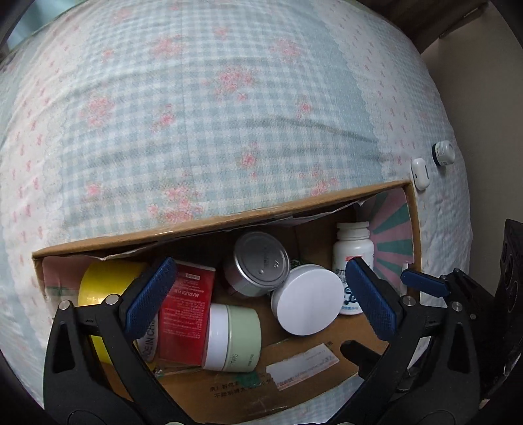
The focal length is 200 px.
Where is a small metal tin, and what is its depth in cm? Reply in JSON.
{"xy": [258, 266], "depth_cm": 14.8}
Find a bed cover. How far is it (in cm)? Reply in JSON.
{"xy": [140, 114], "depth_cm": 17.4}
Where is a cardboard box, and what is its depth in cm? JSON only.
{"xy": [309, 242], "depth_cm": 21.5}
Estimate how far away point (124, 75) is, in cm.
16.7
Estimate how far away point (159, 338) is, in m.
0.125
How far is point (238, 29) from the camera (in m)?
0.212
